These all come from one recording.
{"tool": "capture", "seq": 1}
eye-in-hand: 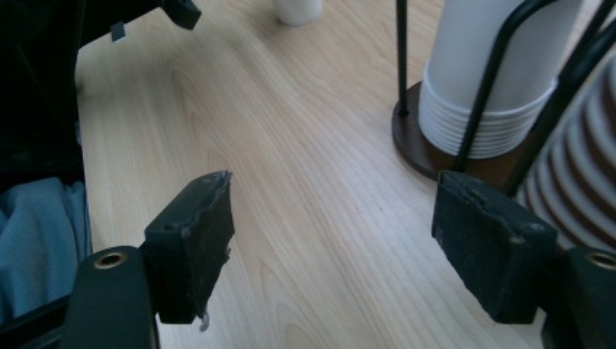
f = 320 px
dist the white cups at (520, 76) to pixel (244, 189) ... 20 cm.
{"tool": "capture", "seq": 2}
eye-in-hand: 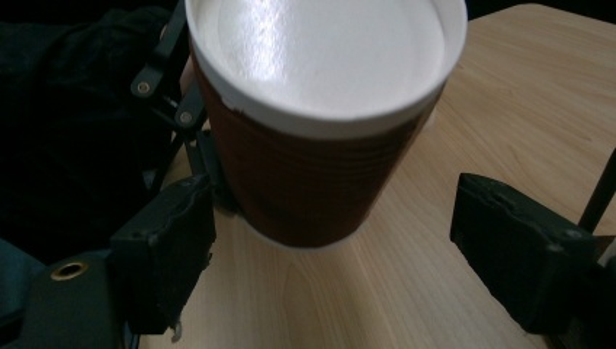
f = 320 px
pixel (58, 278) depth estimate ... 6 cm.
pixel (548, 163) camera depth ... 27 cm.
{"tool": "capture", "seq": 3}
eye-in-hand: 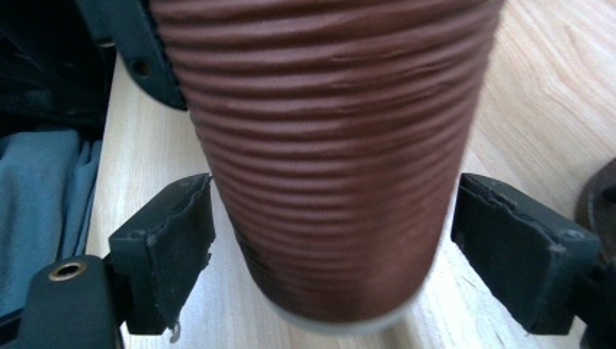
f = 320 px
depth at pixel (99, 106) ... 31 cm.
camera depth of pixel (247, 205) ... 7 cm.
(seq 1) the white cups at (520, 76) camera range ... 16 cm.
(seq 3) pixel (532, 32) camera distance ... 23 cm.
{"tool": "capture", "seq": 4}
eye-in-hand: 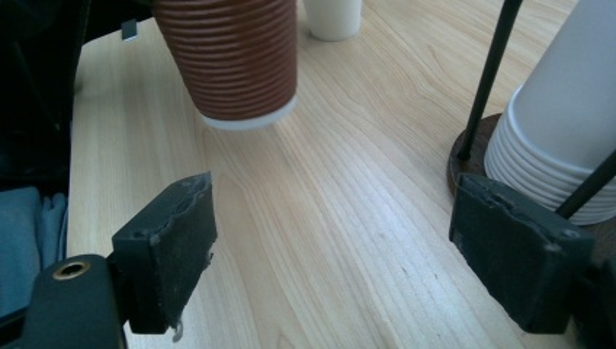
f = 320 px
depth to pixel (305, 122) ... 27 cm.
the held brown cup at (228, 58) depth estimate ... 15 cm.
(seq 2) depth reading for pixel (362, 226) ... 27 cm.
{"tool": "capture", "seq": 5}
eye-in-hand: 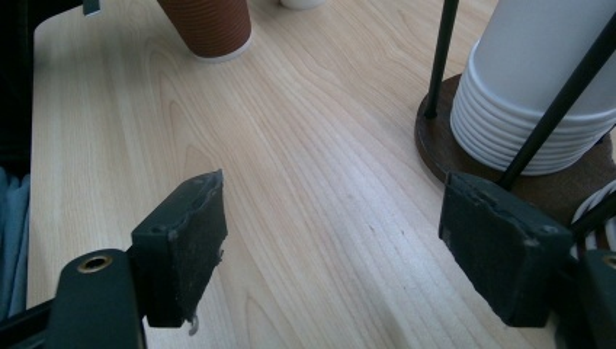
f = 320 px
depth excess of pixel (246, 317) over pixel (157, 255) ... 10 cm.
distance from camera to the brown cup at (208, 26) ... 27 cm.
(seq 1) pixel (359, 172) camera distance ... 25 cm.
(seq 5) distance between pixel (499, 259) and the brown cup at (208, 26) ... 27 cm.
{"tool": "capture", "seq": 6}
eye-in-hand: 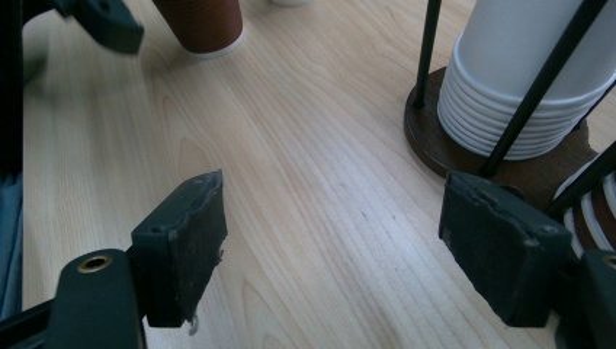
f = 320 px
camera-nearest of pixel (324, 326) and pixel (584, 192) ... Pixel (584, 192).
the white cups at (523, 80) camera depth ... 14 cm.
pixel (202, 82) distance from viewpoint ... 28 cm.
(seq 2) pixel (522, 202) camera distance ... 8 cm.
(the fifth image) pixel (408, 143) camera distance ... 21 cm.
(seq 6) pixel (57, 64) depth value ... 33 cm.
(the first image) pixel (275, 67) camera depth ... 34 cm.
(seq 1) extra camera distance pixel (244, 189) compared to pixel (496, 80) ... 10 cm.
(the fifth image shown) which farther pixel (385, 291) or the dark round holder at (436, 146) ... The dark round holder at (436, 146).
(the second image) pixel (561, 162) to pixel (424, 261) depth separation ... 3 cm.
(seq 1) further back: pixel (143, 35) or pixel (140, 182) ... Pixel (143, 35).
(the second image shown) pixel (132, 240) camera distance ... 6 cm.
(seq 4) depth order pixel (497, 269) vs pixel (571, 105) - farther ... Pixel (571, 105).
